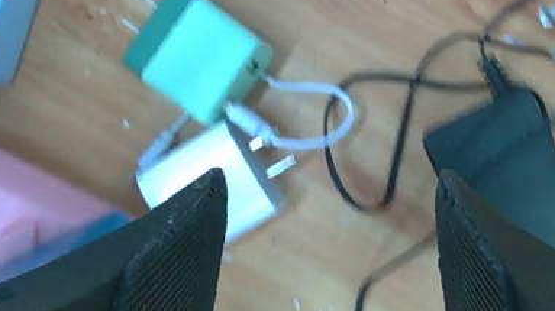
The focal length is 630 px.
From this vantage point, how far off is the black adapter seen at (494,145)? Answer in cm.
Somewhere near 22.7 centimetres.
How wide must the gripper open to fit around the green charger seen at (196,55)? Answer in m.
About 0.048 metres.
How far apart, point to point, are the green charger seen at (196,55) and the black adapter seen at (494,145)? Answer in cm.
Best guess: 11.8 centimetres.
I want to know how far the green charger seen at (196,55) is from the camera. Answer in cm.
24.0 centimetres, roughly.
